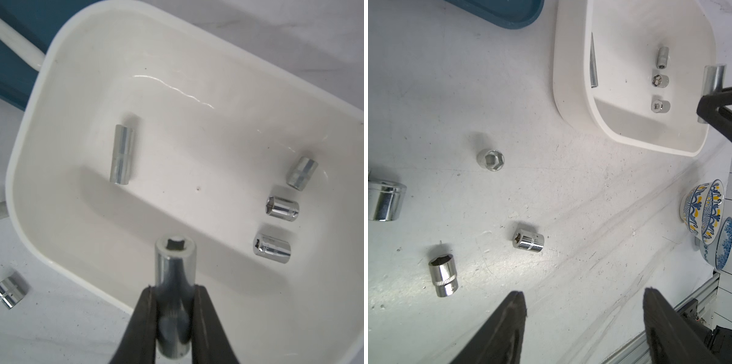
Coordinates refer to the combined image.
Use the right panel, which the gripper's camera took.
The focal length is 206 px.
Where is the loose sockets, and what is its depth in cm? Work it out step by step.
Position in the image: (528, 239)
Edge pixels: (513, 236), (544, 244)
Apparent span = √((544 - 513)² + (244 - 236)²) = 32 px
True span ≈ 3.1 cm
Depth = focal length × true span / apparent span = 206 × 3.1 / 32 = 20.0 cm
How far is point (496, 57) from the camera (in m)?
0.165
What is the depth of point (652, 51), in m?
0.291
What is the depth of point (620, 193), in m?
0.300
